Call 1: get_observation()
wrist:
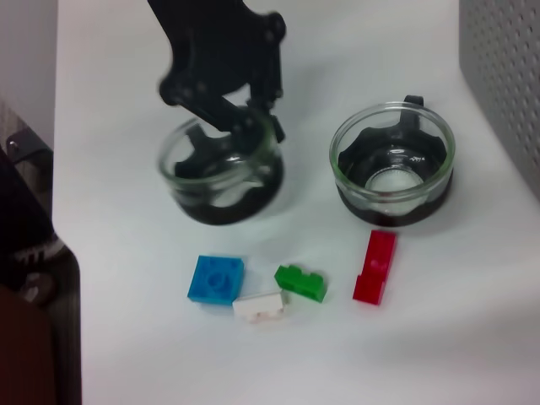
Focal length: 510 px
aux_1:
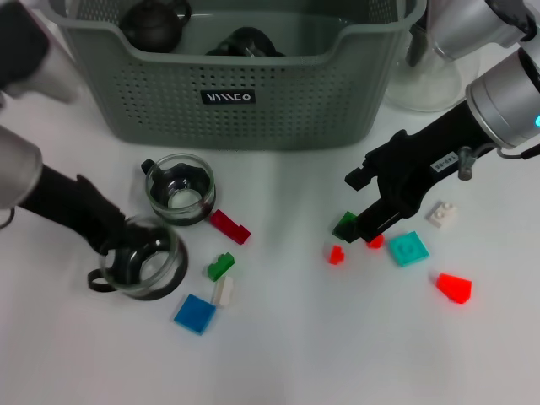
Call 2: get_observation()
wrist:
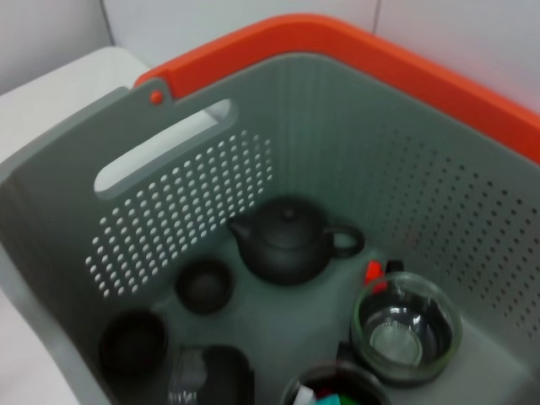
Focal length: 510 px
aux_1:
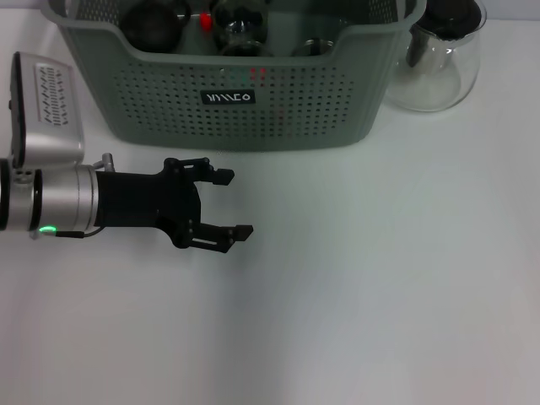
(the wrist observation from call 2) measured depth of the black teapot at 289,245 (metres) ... 0.391
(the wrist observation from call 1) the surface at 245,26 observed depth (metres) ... 0.295
